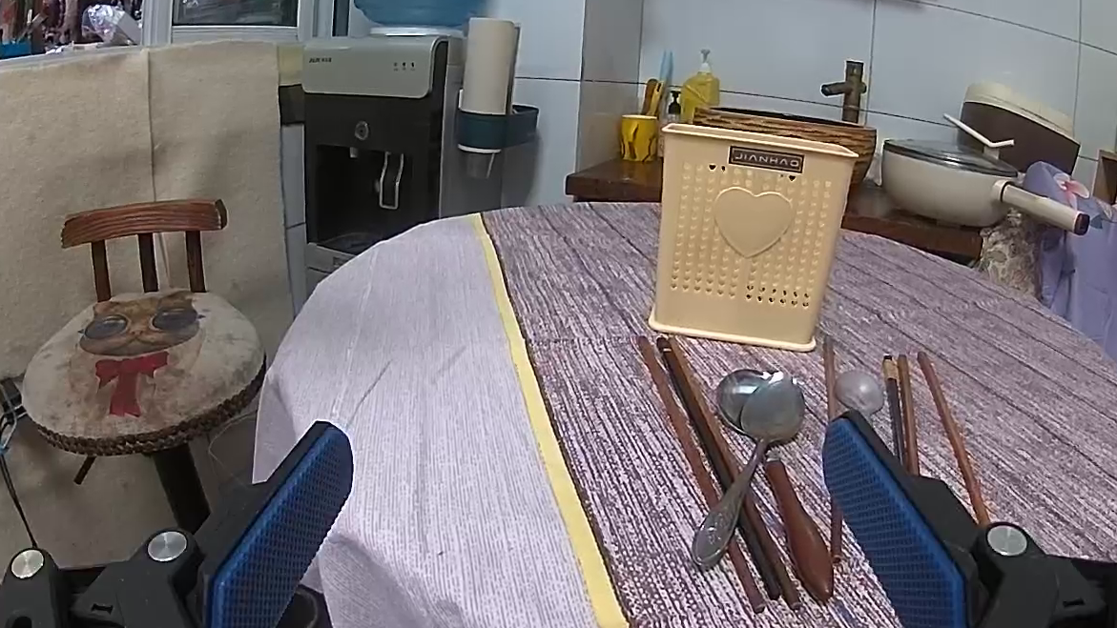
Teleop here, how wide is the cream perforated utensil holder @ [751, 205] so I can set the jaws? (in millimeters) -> about 129 millimeters
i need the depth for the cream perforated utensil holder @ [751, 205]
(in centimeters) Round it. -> about 40 centimeters
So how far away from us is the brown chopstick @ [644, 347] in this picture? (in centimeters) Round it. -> about 41 centimeters
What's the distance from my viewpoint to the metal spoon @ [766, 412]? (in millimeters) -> about 310 millimeters
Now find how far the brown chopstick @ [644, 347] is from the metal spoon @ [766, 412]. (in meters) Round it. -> about 0.12 meters
